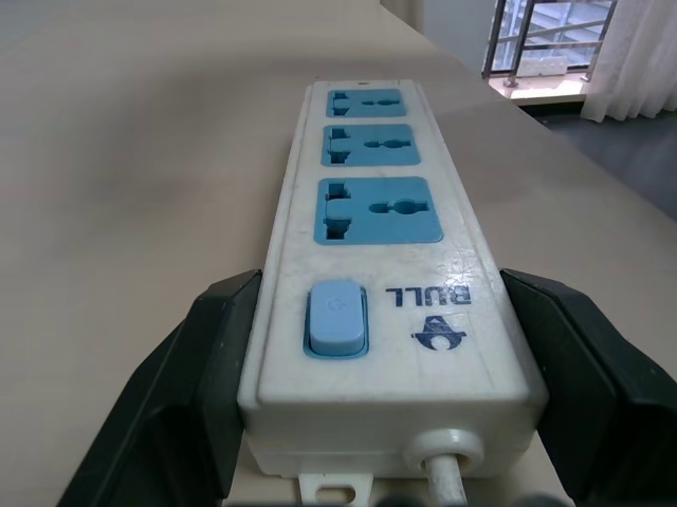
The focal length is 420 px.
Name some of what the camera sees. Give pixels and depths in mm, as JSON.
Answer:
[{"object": "power strip", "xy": [385, 263], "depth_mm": 100}, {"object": "blue switch", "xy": [335, 317], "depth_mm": 82}]

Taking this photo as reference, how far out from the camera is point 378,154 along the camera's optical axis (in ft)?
0.48

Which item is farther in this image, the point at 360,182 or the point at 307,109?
the point at 307,109

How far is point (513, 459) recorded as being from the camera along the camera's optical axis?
86 millimetres

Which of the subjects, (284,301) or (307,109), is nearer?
(284,301)

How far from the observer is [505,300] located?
0.09 metres

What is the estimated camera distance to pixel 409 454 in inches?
3.22

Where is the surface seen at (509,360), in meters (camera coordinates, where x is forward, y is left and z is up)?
(0.078, -0.032, -0.020)

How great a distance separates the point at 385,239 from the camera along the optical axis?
0.11 meters

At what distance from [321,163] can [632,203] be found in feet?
0.43

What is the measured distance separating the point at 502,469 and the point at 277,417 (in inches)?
1.94

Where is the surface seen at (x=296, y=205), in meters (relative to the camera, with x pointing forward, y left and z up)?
(0.122, 0.012, 0.014)

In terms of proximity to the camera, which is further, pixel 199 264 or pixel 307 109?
pixel 307 109

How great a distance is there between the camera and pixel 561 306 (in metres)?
0.07

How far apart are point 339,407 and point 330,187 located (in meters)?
0.07

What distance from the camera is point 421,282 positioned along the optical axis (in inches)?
3.70

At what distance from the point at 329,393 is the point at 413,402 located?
0.01 meters

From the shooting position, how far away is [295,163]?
5.65 inches
